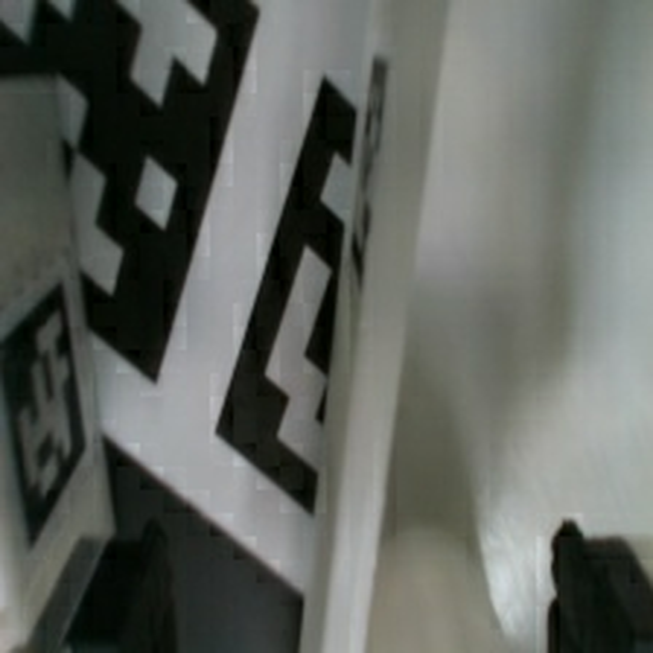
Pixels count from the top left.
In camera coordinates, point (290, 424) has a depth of 0.100 m.
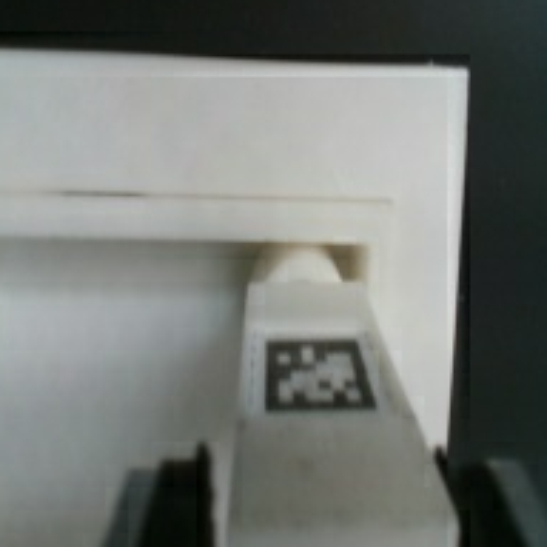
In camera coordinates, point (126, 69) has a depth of 0.119 m.
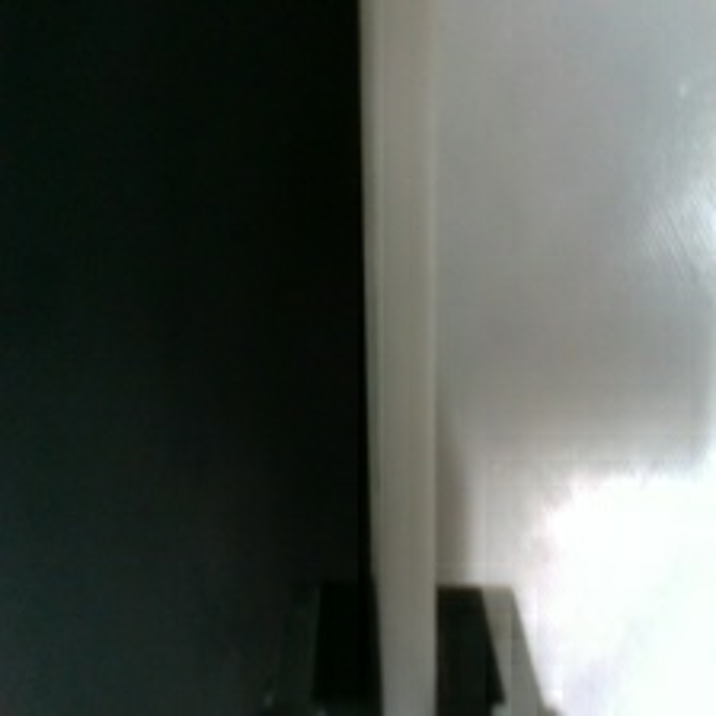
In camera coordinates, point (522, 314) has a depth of 0.082 m.
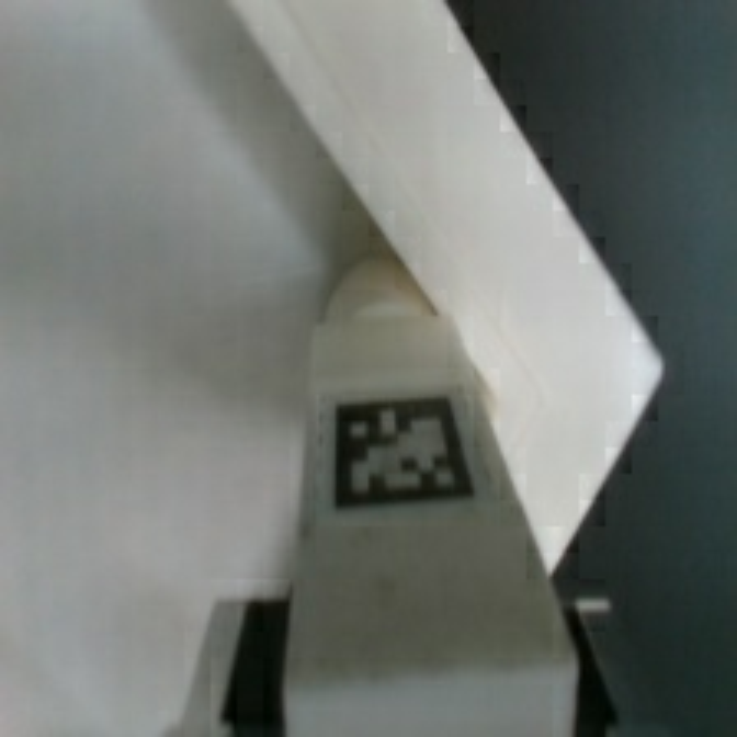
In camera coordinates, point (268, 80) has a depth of 0.129 m.
